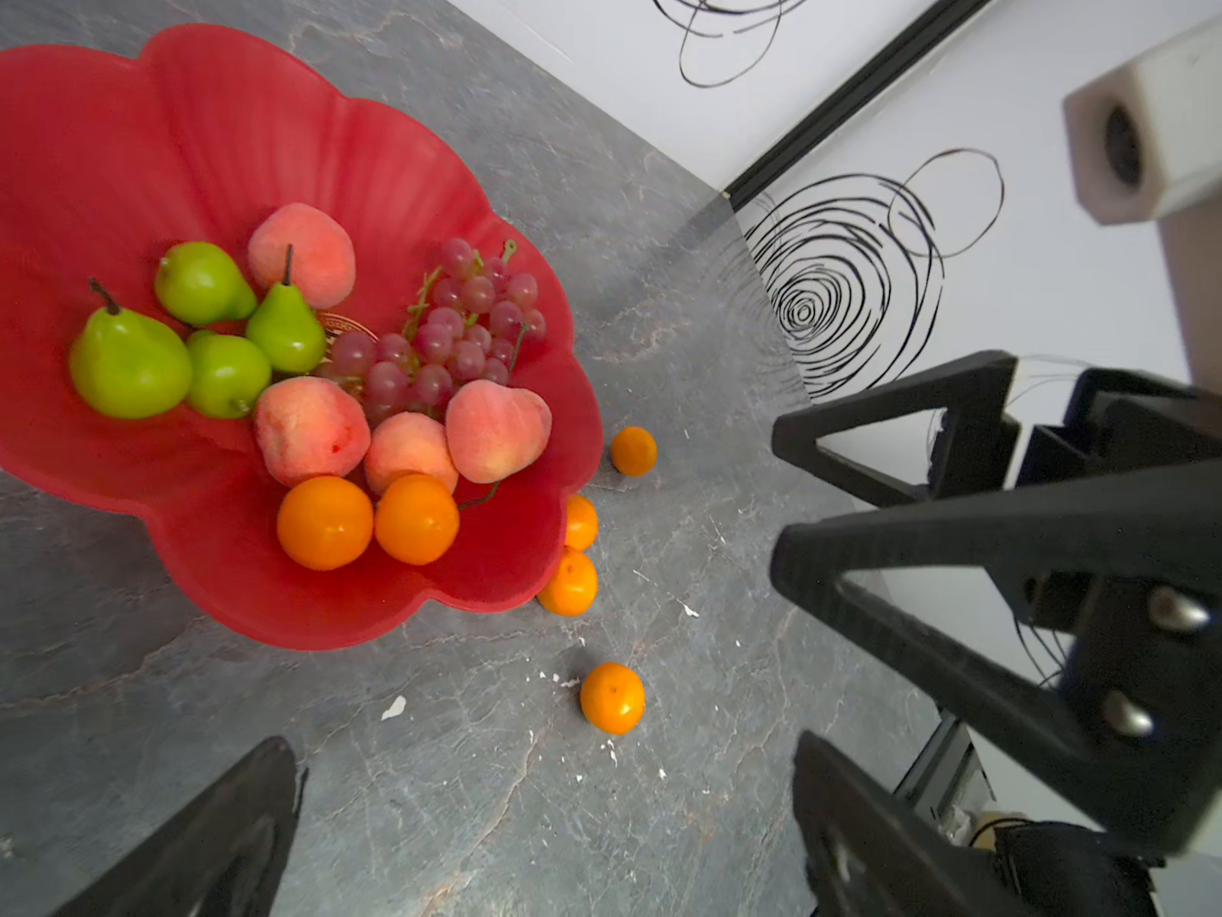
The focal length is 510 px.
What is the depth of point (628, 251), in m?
0.502
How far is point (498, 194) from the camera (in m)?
0.394
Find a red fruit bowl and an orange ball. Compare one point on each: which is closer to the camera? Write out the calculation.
Red fruit bowl: pixel (111, 157), depth ≈ 18.6 cm
Orange ball: pixel (615, 698), depth ≈ 25.3 cm
Depths: 18.6 < 25.3
Answer: red fruit bowl
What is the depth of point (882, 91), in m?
0.680
